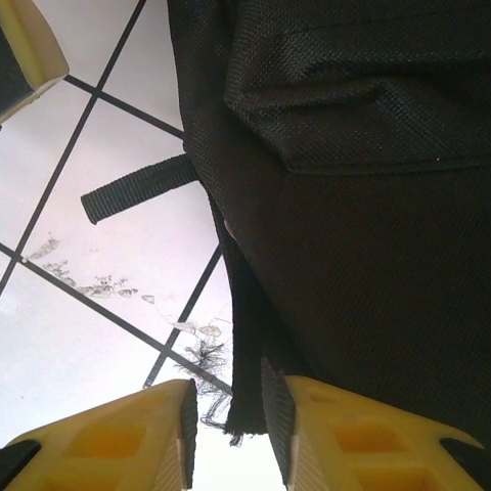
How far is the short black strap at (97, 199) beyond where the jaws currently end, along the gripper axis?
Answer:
130 millimeters
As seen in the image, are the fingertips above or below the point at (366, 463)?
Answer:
above
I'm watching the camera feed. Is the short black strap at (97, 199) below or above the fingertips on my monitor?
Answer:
above
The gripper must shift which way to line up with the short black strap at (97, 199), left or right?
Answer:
left
